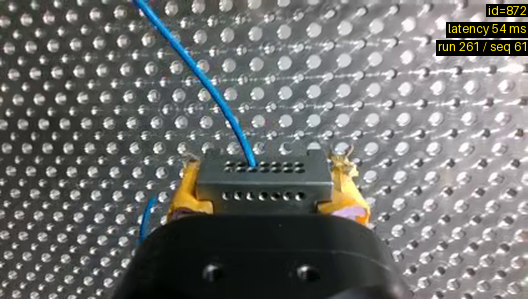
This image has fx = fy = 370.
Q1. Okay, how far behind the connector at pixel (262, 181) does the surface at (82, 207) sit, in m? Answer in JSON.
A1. {"estimate_m": 0.203}

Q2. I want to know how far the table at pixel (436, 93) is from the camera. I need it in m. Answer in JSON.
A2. {"estimate_m": 0.247}

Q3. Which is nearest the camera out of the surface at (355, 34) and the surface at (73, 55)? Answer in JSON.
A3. {"estimate": "surface at (355, 34)"}

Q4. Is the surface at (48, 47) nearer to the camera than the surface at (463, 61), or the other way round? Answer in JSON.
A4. {"estimate": "surface at (463, 61)"}

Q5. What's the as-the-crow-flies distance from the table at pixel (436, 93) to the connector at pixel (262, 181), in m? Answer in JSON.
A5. {"estimate_m": 0.178}

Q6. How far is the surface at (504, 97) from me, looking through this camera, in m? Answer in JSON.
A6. {"estimate_m": 0.240}

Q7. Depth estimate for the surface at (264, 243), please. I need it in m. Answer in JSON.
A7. {"estimate_m": 0.082}

